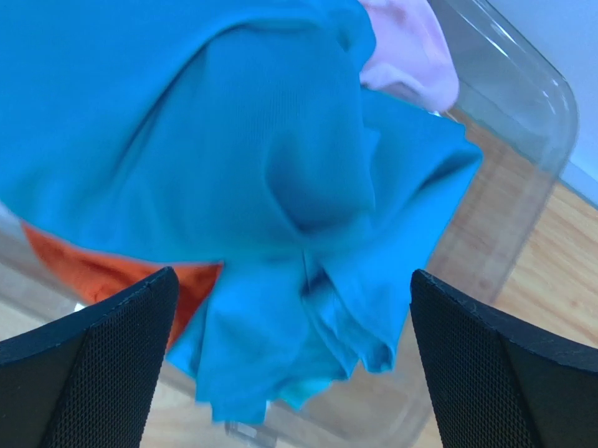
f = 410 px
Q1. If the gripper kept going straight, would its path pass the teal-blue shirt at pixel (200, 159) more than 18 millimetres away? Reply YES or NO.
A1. YES

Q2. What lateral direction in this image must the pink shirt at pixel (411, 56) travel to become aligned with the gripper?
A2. left

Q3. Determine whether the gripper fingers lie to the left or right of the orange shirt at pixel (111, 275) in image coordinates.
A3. right

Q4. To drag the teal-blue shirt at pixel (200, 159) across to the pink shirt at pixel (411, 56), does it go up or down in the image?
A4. up

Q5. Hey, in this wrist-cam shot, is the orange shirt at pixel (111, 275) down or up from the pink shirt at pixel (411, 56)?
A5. down

